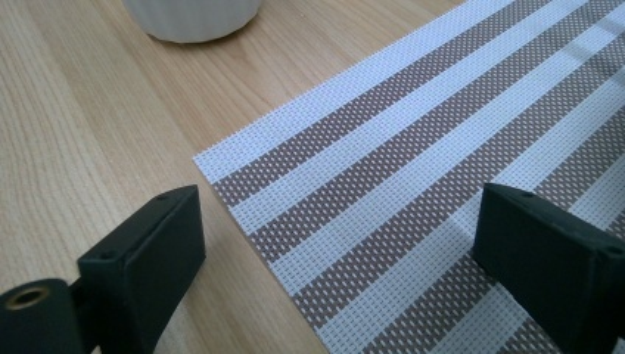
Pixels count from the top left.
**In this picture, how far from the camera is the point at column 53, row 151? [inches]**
approx. 4.5 inches

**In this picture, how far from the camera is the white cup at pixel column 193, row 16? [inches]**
approx. 5.0 inches

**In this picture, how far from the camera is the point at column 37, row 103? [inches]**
approx. 5.0 inches

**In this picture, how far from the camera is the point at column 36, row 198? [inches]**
approx. 4.2 inches

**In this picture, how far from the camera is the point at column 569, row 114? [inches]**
approx. 4.9 inches

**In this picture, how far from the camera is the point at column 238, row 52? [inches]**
approx. 5.5 inches

